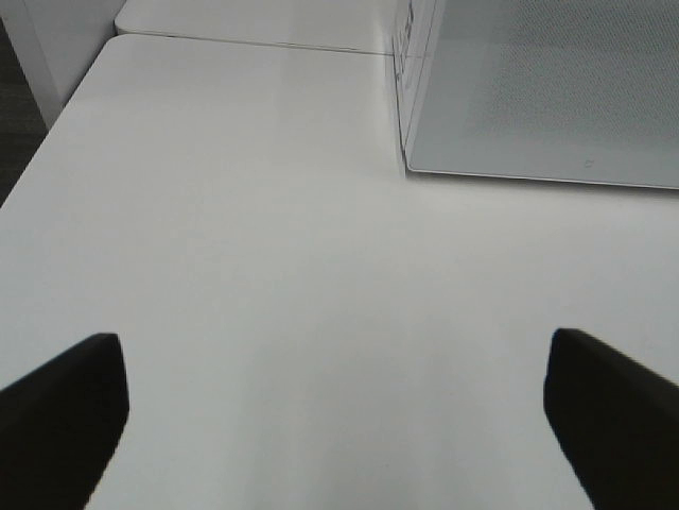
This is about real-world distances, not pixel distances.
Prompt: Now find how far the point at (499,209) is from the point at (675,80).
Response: ~178 mm

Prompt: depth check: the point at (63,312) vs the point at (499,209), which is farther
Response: The point at (499,209) is further away.

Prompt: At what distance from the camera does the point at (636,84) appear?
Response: I'd say 447 mm.

